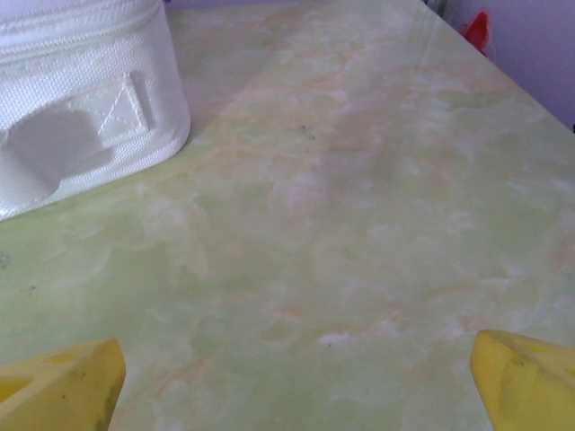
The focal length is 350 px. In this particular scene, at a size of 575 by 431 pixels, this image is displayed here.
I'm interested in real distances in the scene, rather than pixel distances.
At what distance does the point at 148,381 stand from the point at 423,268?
134 millimetres

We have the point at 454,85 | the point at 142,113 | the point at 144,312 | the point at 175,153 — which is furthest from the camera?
the point at 454,85

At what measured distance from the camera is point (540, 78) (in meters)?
0.323

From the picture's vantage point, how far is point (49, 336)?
14.8cm

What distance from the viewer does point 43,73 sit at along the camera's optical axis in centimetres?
14.5

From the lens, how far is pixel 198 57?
30.3cm

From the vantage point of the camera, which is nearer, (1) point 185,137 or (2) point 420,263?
(2) point 420,263

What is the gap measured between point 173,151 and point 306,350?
0.466ft

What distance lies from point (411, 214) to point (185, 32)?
10.89 inches

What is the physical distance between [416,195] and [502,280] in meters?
0.064

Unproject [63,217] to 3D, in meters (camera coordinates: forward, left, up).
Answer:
(0.188, 0.123, -0.001)

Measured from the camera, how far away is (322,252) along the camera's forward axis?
17.9 centimetres

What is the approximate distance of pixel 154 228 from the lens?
18.6 centimetres

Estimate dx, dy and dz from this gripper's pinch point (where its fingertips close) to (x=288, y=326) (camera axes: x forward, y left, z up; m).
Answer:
(0.061, 0.002, -0.012)

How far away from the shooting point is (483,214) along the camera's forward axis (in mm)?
198

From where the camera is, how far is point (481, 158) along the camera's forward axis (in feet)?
0.749

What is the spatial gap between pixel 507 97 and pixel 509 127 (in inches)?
1.63

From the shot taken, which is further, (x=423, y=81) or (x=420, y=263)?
(x=423, y=81)

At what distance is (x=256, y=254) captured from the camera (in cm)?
17.7

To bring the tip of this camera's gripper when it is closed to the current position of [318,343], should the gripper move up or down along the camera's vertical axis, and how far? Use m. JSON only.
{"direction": "down", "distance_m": 0.018}

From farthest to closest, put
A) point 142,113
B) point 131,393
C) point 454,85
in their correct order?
point 454,85
point 142,113
point 131,393

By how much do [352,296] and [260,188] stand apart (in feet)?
0.273

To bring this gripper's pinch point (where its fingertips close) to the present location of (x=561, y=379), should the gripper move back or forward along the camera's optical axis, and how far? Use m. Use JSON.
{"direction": "back", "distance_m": 0.028}

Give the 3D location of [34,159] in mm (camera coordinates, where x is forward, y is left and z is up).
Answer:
(152, 112, 25)

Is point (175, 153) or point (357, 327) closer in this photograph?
point (357, 327)

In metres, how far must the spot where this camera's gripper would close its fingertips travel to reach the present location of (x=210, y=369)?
0.065

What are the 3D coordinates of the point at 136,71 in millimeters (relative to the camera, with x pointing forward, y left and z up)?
(168, 74, 70)
